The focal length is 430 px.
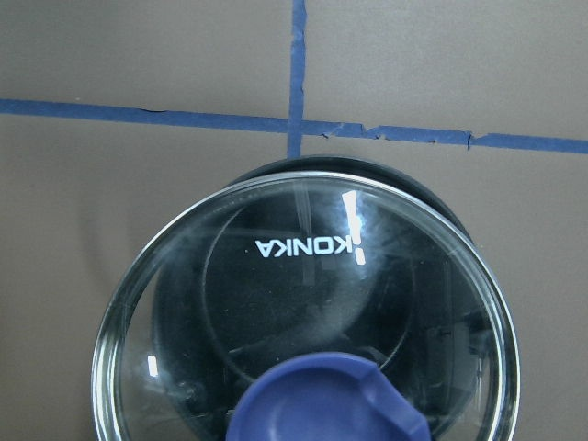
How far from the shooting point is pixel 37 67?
0.937 ft

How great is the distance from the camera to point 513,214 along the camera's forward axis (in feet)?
1.037

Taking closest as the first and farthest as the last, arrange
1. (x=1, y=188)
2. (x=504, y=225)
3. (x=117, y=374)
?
(x=117, y=374)
(x=1, y=188)
(x=504, y=225)

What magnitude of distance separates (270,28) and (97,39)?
117 millimetres

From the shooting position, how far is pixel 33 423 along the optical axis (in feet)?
0.971

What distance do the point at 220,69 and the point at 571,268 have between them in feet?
0.974

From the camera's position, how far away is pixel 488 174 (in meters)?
0.313

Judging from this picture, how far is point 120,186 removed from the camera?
294 millimetres

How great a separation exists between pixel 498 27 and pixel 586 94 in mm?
84

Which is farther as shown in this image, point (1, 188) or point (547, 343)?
point (547, 343)

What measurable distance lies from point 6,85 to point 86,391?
0.216 m

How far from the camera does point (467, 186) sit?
0.312 meters

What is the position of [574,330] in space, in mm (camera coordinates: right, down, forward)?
(214, 82, 325)

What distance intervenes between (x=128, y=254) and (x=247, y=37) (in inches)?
6.74

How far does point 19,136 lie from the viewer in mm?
287

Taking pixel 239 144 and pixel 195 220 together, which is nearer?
pixel 195 220

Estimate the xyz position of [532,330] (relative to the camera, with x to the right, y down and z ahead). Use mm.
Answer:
(180, 81, 322)

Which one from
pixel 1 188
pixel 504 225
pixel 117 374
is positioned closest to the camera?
pixel 117 374

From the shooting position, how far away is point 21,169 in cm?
28.8

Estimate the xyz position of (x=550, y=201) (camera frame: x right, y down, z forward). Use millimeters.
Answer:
(191, -16, 318)

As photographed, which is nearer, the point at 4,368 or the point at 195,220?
the point at 195,220

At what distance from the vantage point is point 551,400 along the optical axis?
326 millimetres

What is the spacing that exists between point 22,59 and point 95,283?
15.8cm
